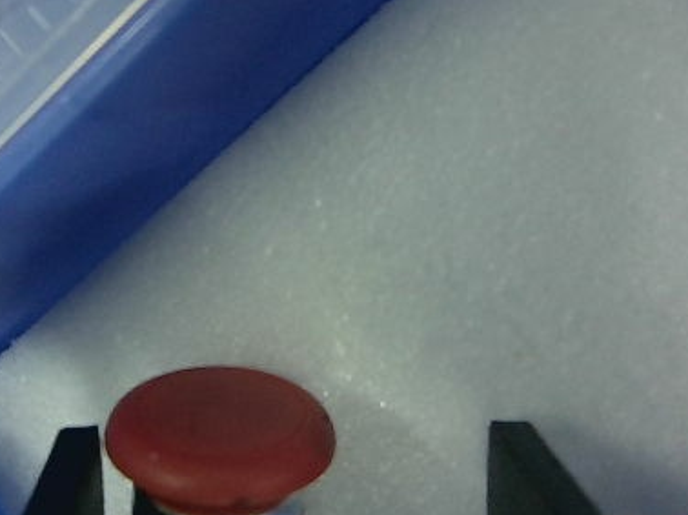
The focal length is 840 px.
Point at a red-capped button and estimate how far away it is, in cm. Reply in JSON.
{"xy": [217, 443], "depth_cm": 14.1}
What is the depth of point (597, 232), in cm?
15.3
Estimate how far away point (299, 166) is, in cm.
15.9
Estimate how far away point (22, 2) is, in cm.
13.0
